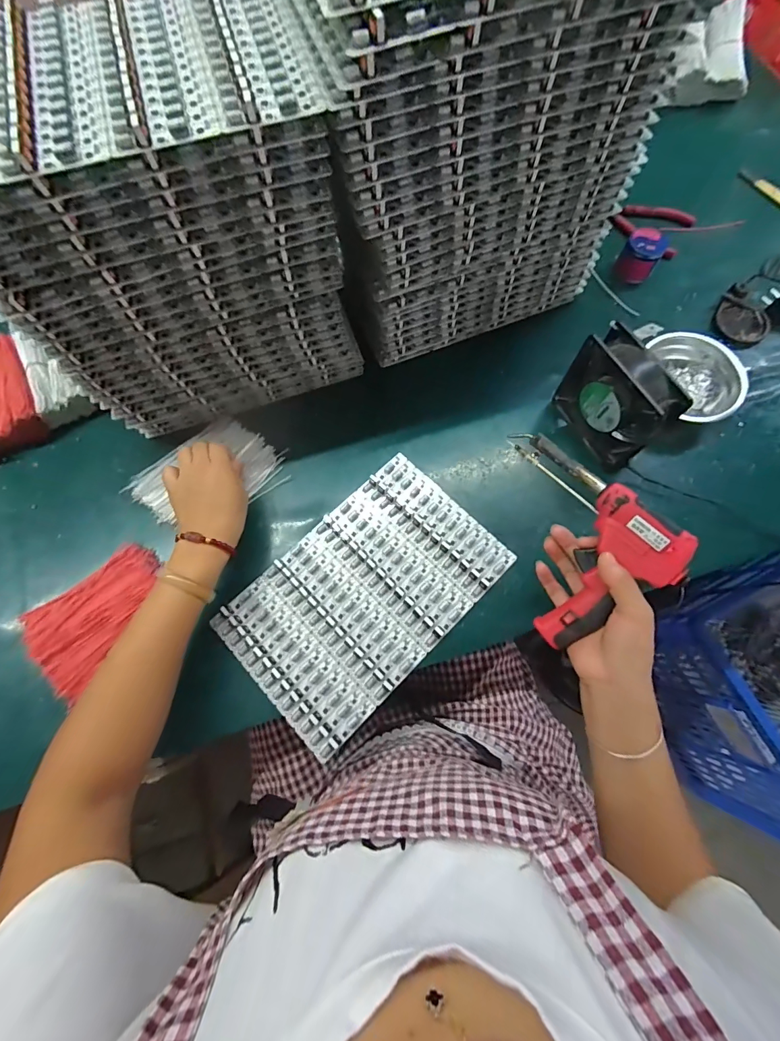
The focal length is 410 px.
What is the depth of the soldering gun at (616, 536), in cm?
37.6
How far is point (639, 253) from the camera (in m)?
0.560
